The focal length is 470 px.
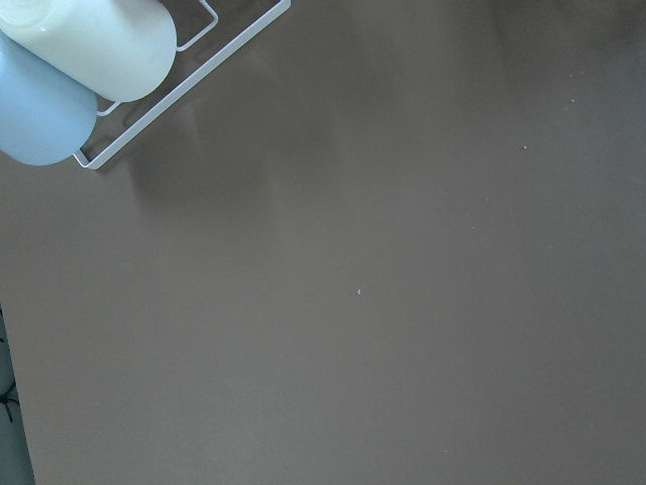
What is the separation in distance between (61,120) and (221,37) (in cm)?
15.6

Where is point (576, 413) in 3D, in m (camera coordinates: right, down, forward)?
(0.196, 0.130, 0.362)

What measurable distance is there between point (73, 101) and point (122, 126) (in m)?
0.107

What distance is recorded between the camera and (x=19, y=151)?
30.4cm

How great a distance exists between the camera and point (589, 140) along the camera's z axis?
1.165 feet

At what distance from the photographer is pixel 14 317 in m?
0.434

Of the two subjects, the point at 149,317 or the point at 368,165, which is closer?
the point at 368,165

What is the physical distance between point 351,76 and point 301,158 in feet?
0.253

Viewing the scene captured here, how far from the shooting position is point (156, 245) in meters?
0.410

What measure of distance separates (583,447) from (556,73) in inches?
11.36

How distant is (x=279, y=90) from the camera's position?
1.280ft

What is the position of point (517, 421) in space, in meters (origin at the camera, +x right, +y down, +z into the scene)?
(0.152, 0.139, 0.369)

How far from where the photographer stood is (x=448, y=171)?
371mm

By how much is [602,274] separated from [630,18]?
19.2 centimetres

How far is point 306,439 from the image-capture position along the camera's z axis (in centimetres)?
39.5

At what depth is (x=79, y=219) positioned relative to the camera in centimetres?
42.1

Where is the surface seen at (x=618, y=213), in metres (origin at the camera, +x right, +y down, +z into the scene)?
(0.222, -0.024, 0.353)

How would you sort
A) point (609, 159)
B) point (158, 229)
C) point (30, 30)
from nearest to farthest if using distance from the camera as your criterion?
point (30, 30) < point (609, 159) < point (158, 229)

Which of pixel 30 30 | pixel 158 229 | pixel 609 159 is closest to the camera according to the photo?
pixel 30 30

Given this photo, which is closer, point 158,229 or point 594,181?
point 594,181

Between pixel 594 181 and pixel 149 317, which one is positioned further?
pixel 149 317

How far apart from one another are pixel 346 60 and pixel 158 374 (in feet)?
1.024

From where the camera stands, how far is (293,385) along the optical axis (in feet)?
1.298
